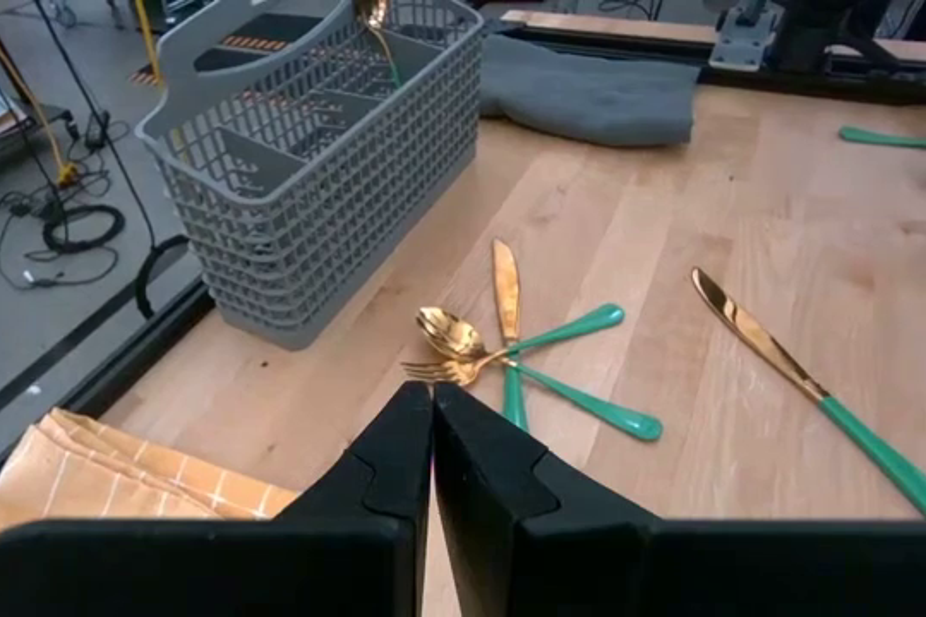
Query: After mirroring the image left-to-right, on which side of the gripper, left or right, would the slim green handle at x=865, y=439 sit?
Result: left
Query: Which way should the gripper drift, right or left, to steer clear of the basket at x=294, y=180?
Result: right
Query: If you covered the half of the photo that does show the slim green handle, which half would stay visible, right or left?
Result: left
